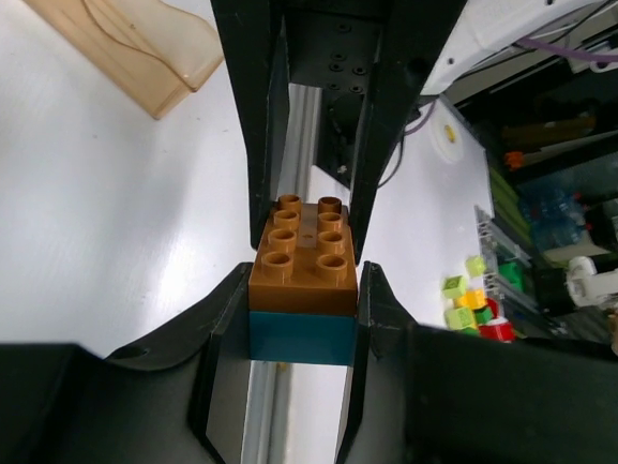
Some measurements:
Estimate depth: point (99, 229). Report lengths in cm. Leave out the unit.
Answer: 32.3
Point (187, 371) — depth? Report lengths in cm. Leave out the unit.
Answer: 6.7
Tell me the distance from the camera to point (470, 44). Report lengths in cm. Leave out the unit.
Answer: 43.5
Out of point (18, 447) and point (243, 10), which is closer in?
Answer: point (18, 447)
Give me the depth of point (549, 225). Report lengths in cm. Leave out the unit.
Answer: 414.2
